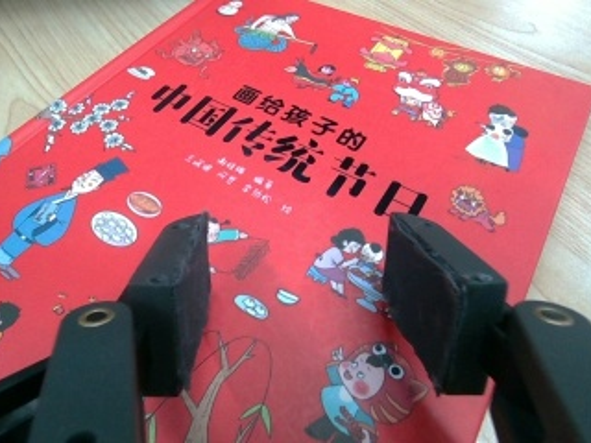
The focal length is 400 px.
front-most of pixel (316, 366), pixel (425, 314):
pixel (425, 314)
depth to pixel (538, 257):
11.9 cm
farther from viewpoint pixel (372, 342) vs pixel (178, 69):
pixel (178, 69)
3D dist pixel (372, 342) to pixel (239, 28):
14.9 cm
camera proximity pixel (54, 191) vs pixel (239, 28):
pixel (54, 191)
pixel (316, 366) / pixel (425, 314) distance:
3.5 cm
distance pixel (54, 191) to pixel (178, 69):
7.2 cm
